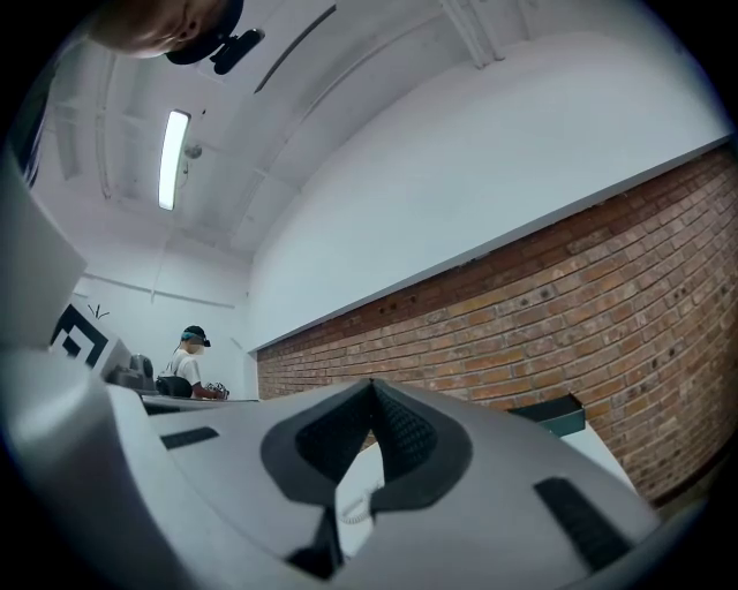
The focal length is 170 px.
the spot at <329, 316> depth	108.2 cm
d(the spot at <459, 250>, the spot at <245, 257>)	366.5 cm
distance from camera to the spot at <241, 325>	246.5 cm
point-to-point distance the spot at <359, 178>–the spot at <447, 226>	85.6 cm
